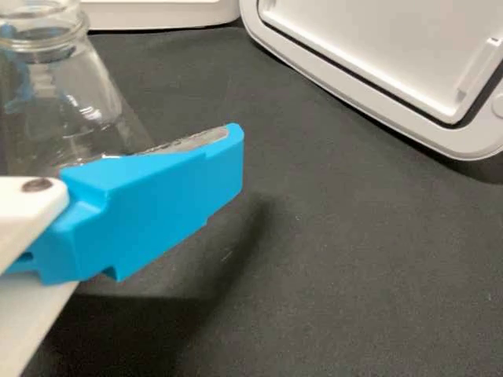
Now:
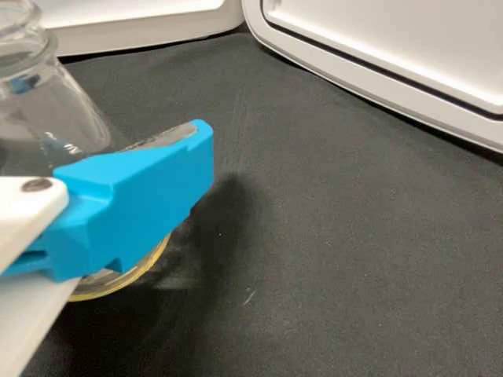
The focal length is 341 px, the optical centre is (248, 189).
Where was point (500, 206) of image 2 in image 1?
[439, 198]
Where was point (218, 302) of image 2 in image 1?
[201, 256]
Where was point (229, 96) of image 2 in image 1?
[221, 84]
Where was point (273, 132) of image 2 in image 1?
[258, 120]
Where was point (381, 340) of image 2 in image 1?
[330, 292]
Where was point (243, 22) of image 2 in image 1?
[239, 17]
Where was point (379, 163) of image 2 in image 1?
[345, 155]
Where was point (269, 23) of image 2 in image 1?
[262, 21]
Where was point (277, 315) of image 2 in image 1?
[249, 268]
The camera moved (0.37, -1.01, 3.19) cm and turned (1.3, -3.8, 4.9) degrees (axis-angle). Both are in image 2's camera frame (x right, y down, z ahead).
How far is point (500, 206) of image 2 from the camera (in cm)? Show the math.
Same point in image 1: (439, 198)
Lens distortion: small
Without the rotation = (439, 198) rotated by (-1.3, 3.8, -4.9) degrees = (470, 188)
Shift in x = 470 - 500 = -30 px
Pixels from centre = 470 - 248 = 222 px
Depth = (focal length · move right - pixels from centre · move ahead) / shift = (341 · 0.37 - 222 · 3.19) / (-30) = (126.17 - 708.18) / (-30) = -582.01 / (-30) = 19.4 cm
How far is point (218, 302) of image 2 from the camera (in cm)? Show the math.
Same point in image 1: (201, 256)
Lens distortion: small
Without the rotation = (201, 256) rotated by (-1.3, 3.8, -4.9) degrees = (230, 266)
Shift in y = 266 - 302 = -36 px
Pixels from centre = 266 - 189 = 77 px
Depth = (focal length · move down - pixels from centre · move ahead) / shift = (341 · (-1.01) - 77 · 3.19) / (-36) = (-344.41 - 245.63) / (-36) = -590.04 / (-36) = 16.4 cm
